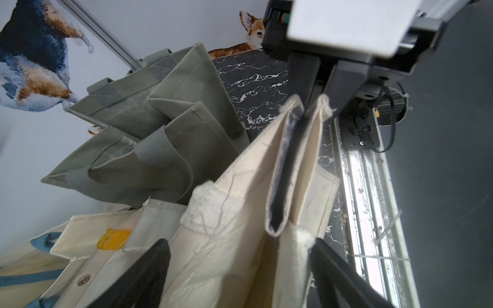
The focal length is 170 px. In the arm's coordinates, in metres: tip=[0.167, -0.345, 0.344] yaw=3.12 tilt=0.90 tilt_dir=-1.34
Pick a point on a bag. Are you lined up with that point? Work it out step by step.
Bag: at (151, 154)
Where the gripper would land if it went straight down: (286, 231)
Offset right in the image ≈ -0.121 m
Offset up in the image ≈ 0.081 m
Image right, in the arm's axes = (cos(yaw), sin(yaw)) = (cos(3.12), sin(3.12)) = (-1.000, 0.022)
Image up, in the arm's axes = (-sin(yaw), cos(yaw)) = (-0.022, -1.000)
Move = offset right × image right + offset up × image up = -0.121 × (-1.000, 0.022) + 0.081 × (-0.022, -1.000) = (0.119, -0.084) m
Goal = tip + move = (0.167, -0.345) + (0.119, -0.084) = (0.286, -0.429) m
Distance to move = √(0.119² + (-0.084)²) = 0.146 m
Lined up (within 0.02 m)? 0.146 ≥ 0.02, so no
